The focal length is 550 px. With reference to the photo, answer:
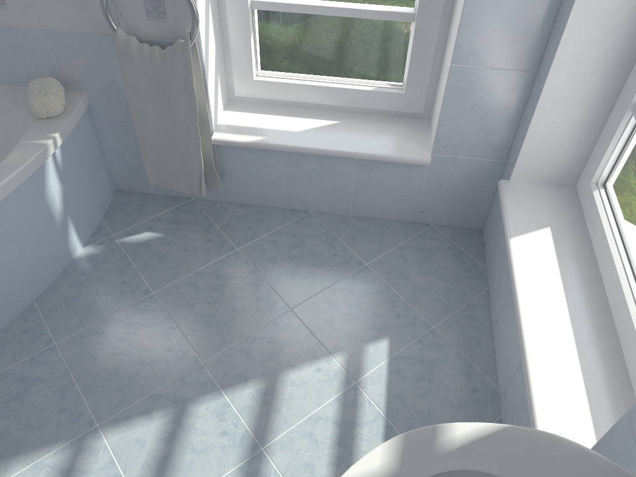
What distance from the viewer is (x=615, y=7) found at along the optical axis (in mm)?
1362

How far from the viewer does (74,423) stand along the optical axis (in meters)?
1.55

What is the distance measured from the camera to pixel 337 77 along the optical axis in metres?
1.94

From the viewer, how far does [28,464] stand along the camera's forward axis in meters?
1.47

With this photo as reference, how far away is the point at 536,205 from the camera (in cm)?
171

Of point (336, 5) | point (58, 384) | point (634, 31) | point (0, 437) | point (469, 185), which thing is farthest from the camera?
point (469, 185)

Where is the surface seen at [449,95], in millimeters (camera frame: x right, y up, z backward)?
(409, 444, -1708)

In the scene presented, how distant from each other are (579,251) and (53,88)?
169 centimetres

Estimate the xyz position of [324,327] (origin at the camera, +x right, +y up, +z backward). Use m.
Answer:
(0.02, -0.29, -1.79)

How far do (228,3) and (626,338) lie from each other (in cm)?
151

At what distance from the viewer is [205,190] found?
203 cm

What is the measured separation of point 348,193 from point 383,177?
0.50ft

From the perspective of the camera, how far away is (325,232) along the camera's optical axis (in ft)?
6.81

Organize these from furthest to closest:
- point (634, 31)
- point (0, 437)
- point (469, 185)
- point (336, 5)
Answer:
point (469, 185) → point (336, 5) → point (0, 437) → point (634, 31)

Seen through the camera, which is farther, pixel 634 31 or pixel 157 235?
pixel 157 235

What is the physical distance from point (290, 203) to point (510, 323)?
94 centimetres

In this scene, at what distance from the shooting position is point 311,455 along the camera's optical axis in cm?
150

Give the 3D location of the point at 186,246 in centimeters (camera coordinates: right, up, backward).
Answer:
(-48, -3, -201)

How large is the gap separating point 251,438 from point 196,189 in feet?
3.04

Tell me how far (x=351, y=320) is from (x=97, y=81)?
3.82 ft

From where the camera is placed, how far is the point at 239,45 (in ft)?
6.19

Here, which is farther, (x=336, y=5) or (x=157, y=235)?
(x=157, y=235)

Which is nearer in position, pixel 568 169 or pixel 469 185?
pixel 568 169
